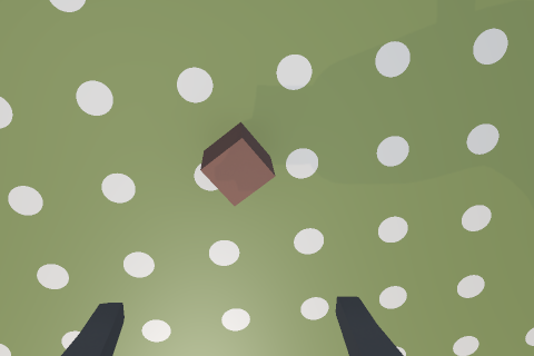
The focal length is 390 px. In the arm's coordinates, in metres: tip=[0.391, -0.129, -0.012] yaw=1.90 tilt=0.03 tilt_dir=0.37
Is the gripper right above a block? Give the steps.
Block: at (237, 165)
Spot straight below the gripper: (231, 190)
Offset right in the picture ≈ 0.003 m
Offset up in the picture ≈ 0.012 m
Picture right, in the arm's axes = (cos(yaw), sin(yaw)) = (cos(1.90), sin(1.90)) = (-0.323, 0.946)
Picture up, in the arm's axes = (-sin(yaw), cos(yaw)) = (-0.946, -0.323)
Move = offset right * picture right + offset up * picture up = 0.003 * (-0.323, 0.946) + 0.012 * (-0.946, -0.323) = (-0.012, -0.001) m
Target = tip + move = (0.391, -0.129) + (-0.012, -0.001) = (0.379, -0.130) m
Distance to move = sqrt((-0.012)^2 + (-0.001)^2) = 0.012 m
Lined up (within 0.02 m)? 0.012 < 0.02, so yes
